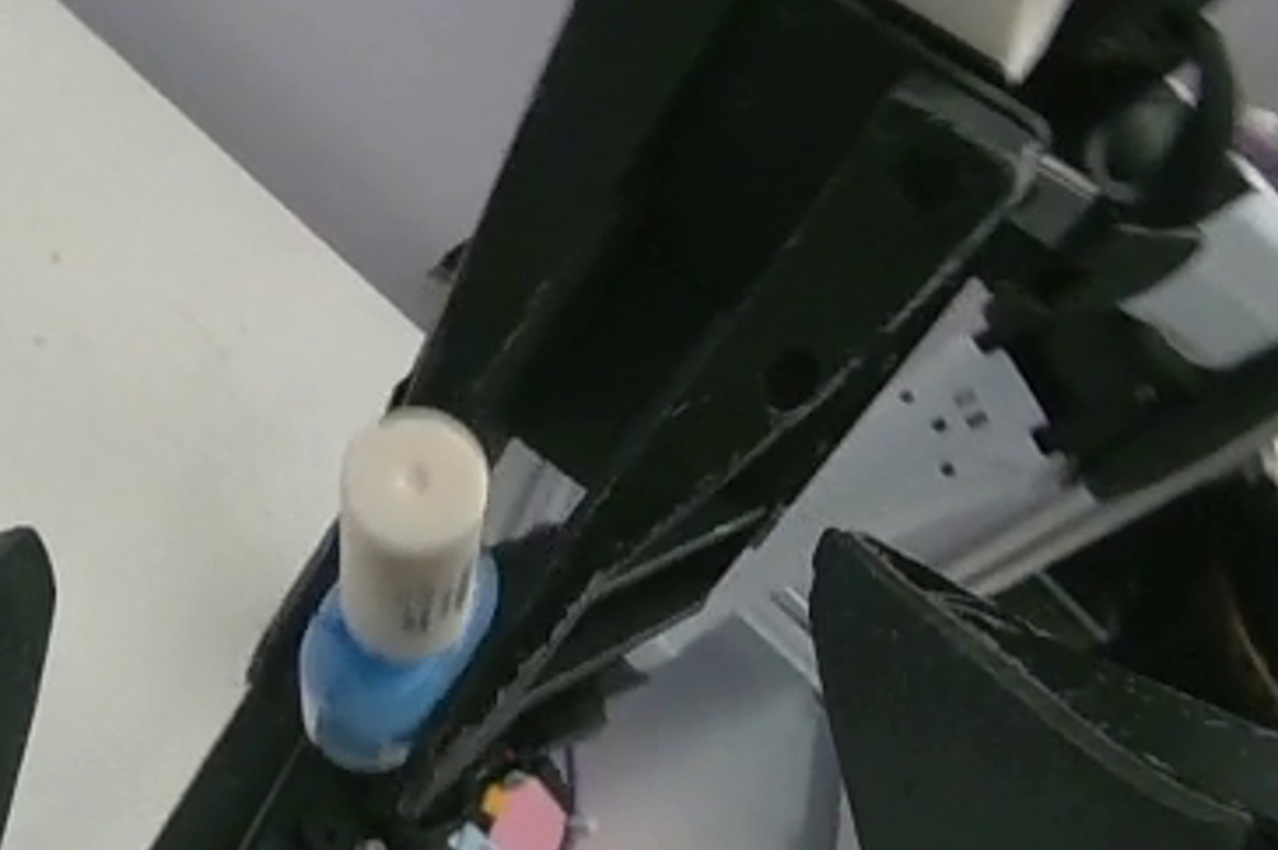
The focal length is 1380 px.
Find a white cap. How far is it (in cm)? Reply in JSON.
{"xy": [414, 473], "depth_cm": 14.1}
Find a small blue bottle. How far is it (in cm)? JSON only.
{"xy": [407, 613], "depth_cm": 15.7}
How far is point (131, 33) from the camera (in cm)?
87.1
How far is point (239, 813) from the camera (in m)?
0.59
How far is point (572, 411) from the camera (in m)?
0.24
